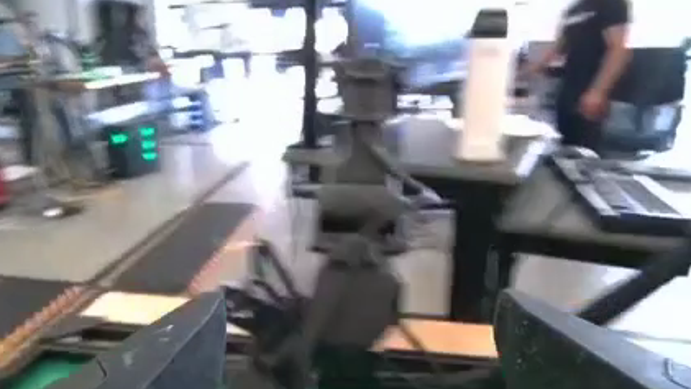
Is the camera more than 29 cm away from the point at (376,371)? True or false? True.
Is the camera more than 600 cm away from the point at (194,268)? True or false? False.
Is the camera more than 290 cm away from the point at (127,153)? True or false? True.
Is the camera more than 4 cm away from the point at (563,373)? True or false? True.
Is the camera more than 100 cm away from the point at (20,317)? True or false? True.
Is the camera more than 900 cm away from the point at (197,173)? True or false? False.
